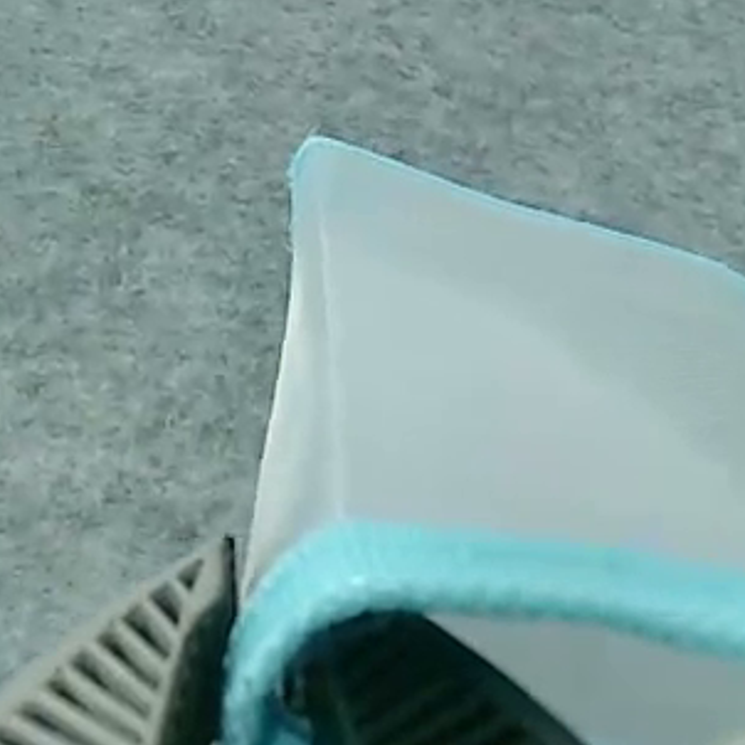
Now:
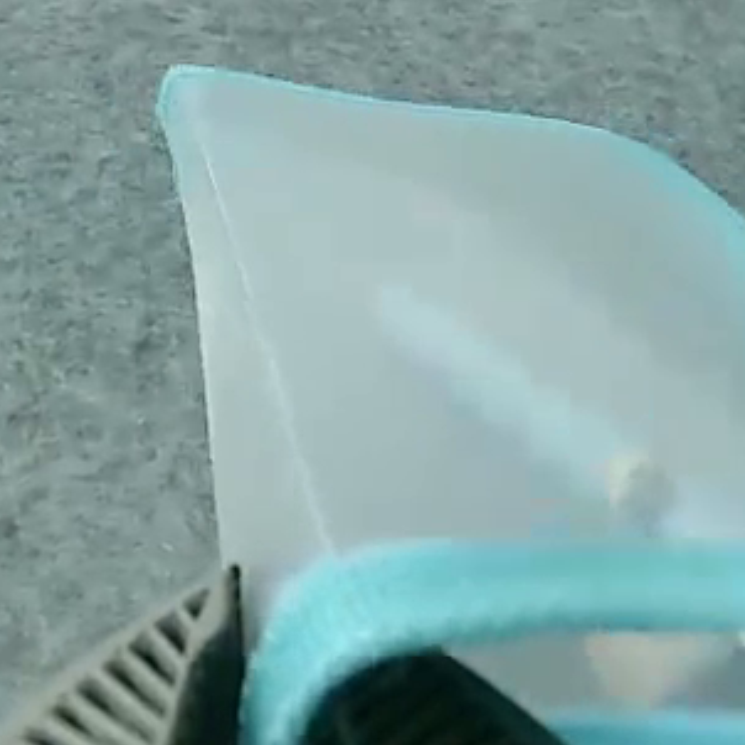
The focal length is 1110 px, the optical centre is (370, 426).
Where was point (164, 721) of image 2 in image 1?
on the gripper
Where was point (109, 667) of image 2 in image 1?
on the gripper
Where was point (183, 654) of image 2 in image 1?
on the gripper
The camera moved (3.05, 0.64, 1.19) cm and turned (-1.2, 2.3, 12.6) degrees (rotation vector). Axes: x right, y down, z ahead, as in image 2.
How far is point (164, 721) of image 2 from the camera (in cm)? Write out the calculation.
Match in image 1: it moves with the camera, so can't triangulate
Depth by eye ≈ 10.0 cm
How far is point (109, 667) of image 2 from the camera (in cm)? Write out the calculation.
Match in image 1: it moves with the camera, so can't triangulate
Depth by eye ≈ 11.1 cm
